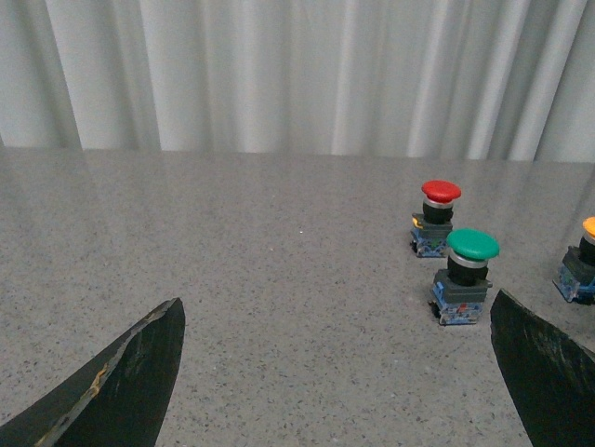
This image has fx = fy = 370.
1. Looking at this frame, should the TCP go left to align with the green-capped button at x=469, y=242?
no
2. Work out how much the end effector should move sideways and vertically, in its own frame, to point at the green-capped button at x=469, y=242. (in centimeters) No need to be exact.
right 12 centimeters, down 8 centimeters
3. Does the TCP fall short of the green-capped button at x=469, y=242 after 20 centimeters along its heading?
no
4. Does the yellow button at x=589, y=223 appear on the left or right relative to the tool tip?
right
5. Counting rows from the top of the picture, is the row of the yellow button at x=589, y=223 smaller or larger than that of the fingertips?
smaller
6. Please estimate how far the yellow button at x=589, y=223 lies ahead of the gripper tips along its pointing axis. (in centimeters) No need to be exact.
19 centimeters
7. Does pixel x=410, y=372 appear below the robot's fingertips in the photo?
yes
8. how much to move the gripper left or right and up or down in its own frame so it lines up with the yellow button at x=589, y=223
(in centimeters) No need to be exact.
right 24 centimeters, down 8 centimeters
